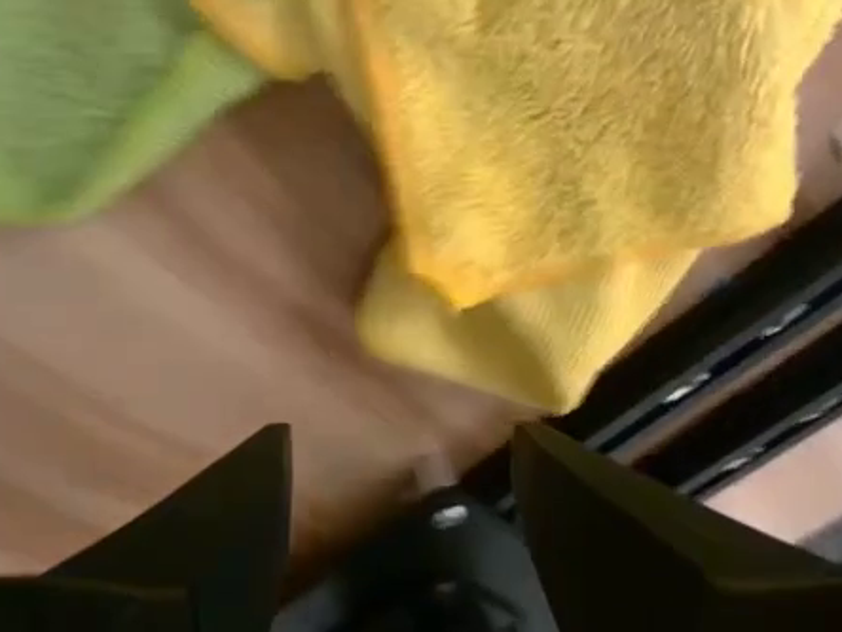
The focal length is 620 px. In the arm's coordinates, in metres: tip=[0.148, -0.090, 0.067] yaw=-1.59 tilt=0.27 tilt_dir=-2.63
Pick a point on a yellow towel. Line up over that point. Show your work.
Yellow towel: pixel (581, 120)
Where the gripper would land: (343, 242)
Gap right in the picture ≈ 0.055 m
Gap up in the picture ≈ 0.038 m
Picture right, in the arm's axes = (cos(yaw), sin(yaw)) = (cos(-1.59), sin(-1.59)) = (-0.019, -1.000)
Picture up, in the arm's axes = (-sin(yaw), cos(yaw)) = (1.000, -0.019)
Move = gap right × picture right + gap up × picture up = 0.055 × (-0.019, -1.000) + 0.038 × (1.000, -0.019) = (0.037, -0.056) m
Goal = tip + move = (0.148, -0.090) + (0.037, -0.056) = (0.185, -0.146) m
Length of the move = √(0.037² + (-0.056)²) = 0.067 m
Lined up already (within 0.02 m)? 0.067 ≥ 0.02, so no
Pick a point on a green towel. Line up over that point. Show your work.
Green towel: pixel (21, 101)
Where the gripper would land: (343, 242)
Gap right in the picture ≈ -0.077 m
Gap up in the picture ≈ 0.044 m
Picture right, in the arm's axes = (cos(yaw), sin(yaw)) = (cos(-1.59), sin(-1.59)) = (-0.019, -1.000)
Picture up, in the arm's axes = (-sin(yaw), cos(yaw)) = (1.000, -0.019)
Move = gap right × picture right + gap up × picture up = -0.077 × (-0.019, -1.000) + 0.044 × (1.000, -0.019) = (0.045, 0.076) m
Goal = tip + move = (0.148, -0.090) + (0.045, 0.076) = (0.193, -0.014) m
Length of the move = √(0.045² + 0.076²) = 0.088 m
Lined up already (within 0.02 m)? 0.088 ≥ 0.02, so no
